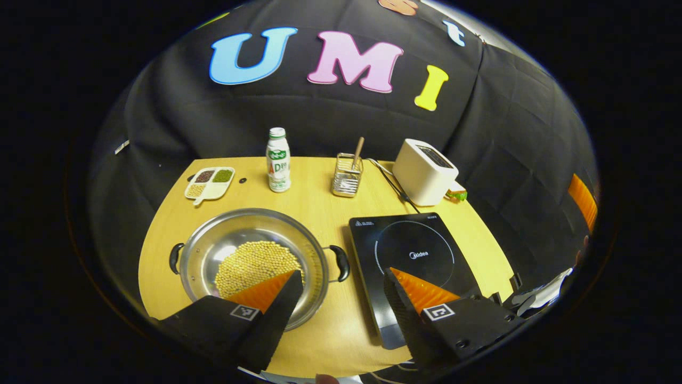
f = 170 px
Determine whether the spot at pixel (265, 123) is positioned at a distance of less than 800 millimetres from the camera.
yes

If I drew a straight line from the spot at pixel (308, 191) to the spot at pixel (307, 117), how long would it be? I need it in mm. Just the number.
358

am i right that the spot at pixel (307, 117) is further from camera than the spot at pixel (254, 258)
yes

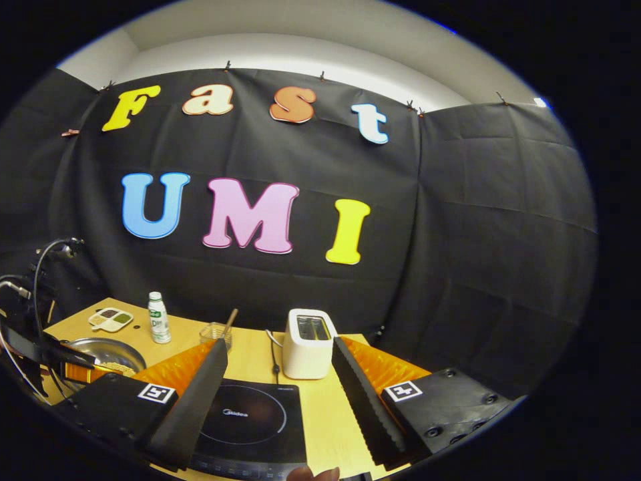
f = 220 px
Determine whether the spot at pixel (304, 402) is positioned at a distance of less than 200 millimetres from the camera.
no

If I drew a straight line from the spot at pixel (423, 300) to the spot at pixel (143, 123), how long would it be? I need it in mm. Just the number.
1665

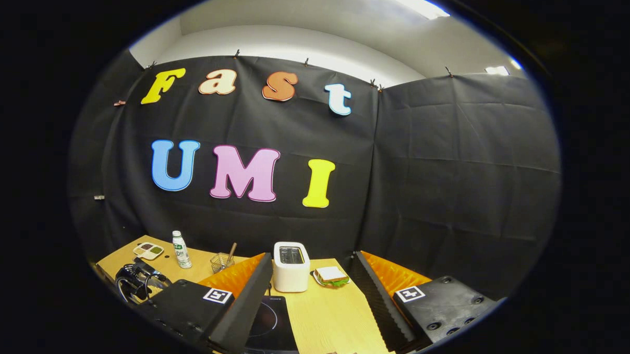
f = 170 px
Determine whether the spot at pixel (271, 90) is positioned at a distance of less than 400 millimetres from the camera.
no

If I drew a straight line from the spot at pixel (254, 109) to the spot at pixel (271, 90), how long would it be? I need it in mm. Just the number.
200

